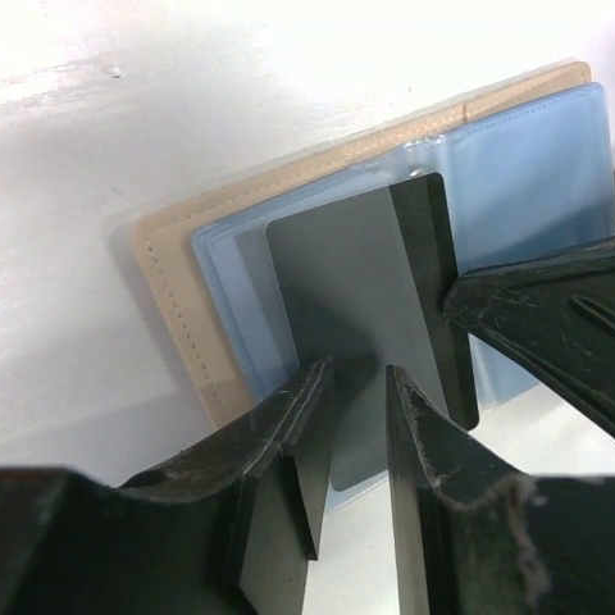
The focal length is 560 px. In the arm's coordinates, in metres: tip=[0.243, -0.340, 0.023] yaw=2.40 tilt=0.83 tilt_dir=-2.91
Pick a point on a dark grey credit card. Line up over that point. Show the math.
Dark grey credit card: at (347, 295)
Where the gripper would land: (335, 364)
Error right in the picture ≈ 0.004 m
Error up in the picture ≈ 0.020 m
Picture right, in the arm's axes = (cos(yaw), sin(yaw)) = (cos(2.40), sin(2.40)) = (-0.737, 0.675)
Picture up, in the arm's axes = (-sin(yaw), cos(yaw)) = (-0.675, -0.737)
Move = error right · picture right + error up · picture up = 0.004 · (-0.737, 0.675) + 0.020 · (-0.675, -0.737) = (-0.016, -0.012) m
Goal = tip + move = (0.243, -0.340) + (-0.016, -0.012) = (0.227, -0.352) m
Length of the move = √((-0.016)² + (-0.012)²) = 0.02000 m
Lined up to begin with (within 0.02 m)? 0.02000 ≥ 0.02, so no
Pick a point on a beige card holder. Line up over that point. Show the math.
Beige card holder: at (173, 274)
Where the gripper would land: (335, 364)
Error right in the picture ≈ -0.041 m
Error up in the picture ≈ 0.029 m
Picture right, in the arm's axes = (cos(yaw), sin(yaw)) = (cos(2.40), sin(2.40)) = (-0.737, 0.675)
Picture up, in the arm's axes = (-sin(yaw), cos(yaw)) = (-0.675, -0.737)
Move = error right · picture right + error up · picture up = -0.041 · (-0.737, 0.675) + 0.029 · (-0.675, -0.737) = (0.011, -0.049) m
Goal = tip + move = (0.243, -0.340) + (0.011, -0.049) = (0.254, -0.389) m
Length of the move = √(0.011² + (-0.049)²) = 0.050 m
Lined up to begin with (within 0.02 m)? 0.050 ≥ 0.02, so no
